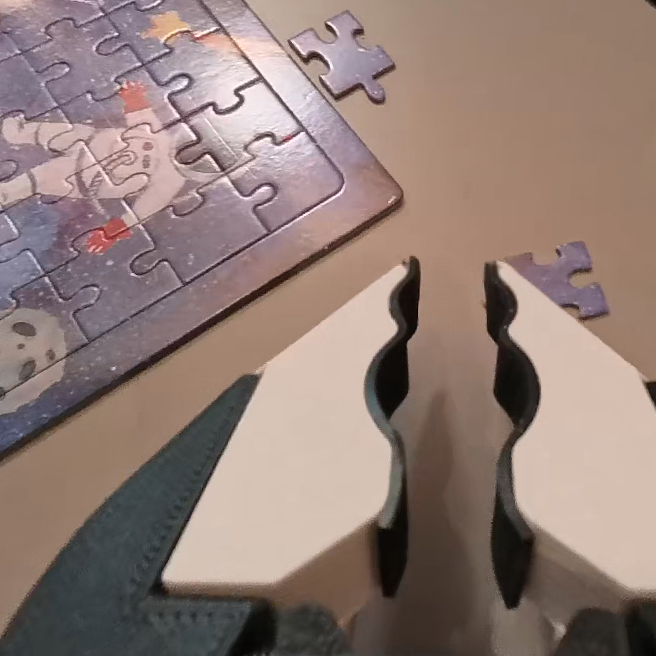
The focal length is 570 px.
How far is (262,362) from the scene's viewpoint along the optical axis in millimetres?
183

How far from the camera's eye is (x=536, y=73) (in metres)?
0.204

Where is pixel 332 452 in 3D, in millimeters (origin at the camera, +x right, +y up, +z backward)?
(2, -18, -82)

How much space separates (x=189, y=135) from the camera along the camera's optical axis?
0.210 meters

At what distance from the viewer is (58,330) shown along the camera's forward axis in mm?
193

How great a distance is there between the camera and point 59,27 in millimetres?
230

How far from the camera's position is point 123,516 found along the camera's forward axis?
0.261 feet

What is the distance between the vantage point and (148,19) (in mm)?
227

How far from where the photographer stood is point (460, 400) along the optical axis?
0.171m

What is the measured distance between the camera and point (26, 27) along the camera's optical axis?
23.0 cm
